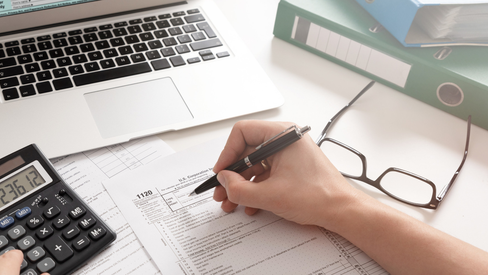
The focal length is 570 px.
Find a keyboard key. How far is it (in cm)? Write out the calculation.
Pixel: (111, 73)
Opposite edges: (74, 80), (150, 66)
Apparent size = sqrt((150 - 74)^2 + (80 - 66)^2) = 77 px
Actual size: about 8.9 cm
Distance = focal length * actual size / apparent size = 570 * 8.9 / 77 = 65.9 cm
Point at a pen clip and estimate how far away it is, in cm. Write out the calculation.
Pixel: (275, 136)
Opposite edges: (256, 148), (295, 125)
Apparent size = sqrt((295 - 256)^2 + (148 - 125)^2) = 45 px
Actual size: about 4.3 cm
Distance = focal length * actual size / apparent size = 570 * 4.3 / 45 = 54.5 cm
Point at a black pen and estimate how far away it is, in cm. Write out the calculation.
Pixel: (256, 155)
Opposite edges: (189, 195), (310, 126)
Apparent size = sqrt((310 - 189)^2 + (195 - 126)^2) = 139 px
Actual size: about 12.7 cm
Distance = focal length * actual size / apparent size = 570 * 12.7 / 139 = 52.1 cm
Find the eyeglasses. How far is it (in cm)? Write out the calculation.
Pixel: (390, 176)
Opposite edges: (317, 139), (444, 197)
Apparent size = sqrt((444 - 317)^2 + (197 - 139)^2) = 140 px
Actual size: about 14.0 cm
Distance = focal length * actual size / apparent size = 570 * 14.0 / 140 = 57.0 cm
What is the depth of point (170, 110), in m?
0.631
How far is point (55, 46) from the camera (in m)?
0.686
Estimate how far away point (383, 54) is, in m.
0.662
